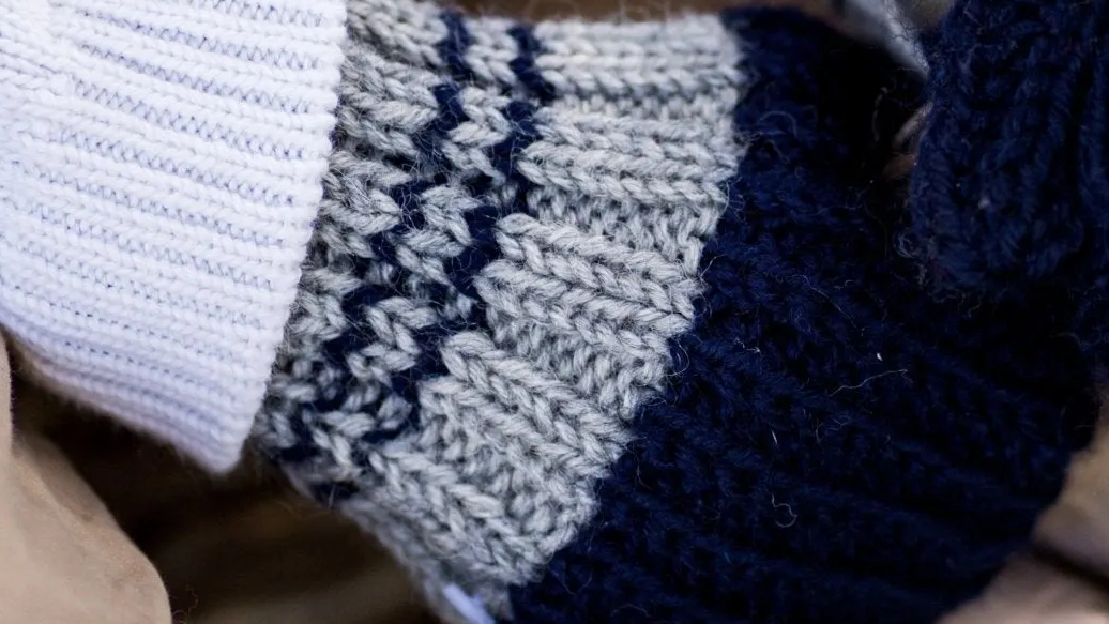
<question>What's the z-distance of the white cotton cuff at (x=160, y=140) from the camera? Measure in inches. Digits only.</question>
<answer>9.5</answer>
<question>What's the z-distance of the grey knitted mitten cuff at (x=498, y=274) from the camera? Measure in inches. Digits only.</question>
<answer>9.9</answer>
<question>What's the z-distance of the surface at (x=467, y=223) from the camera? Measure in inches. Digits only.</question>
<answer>9.9</answer>
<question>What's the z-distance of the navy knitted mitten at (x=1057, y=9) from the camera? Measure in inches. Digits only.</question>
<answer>8.7</answer>
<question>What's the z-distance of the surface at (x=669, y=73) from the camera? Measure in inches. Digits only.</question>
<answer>10.5</answer>
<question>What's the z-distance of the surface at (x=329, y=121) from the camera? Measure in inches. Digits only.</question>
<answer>9.5</answer>
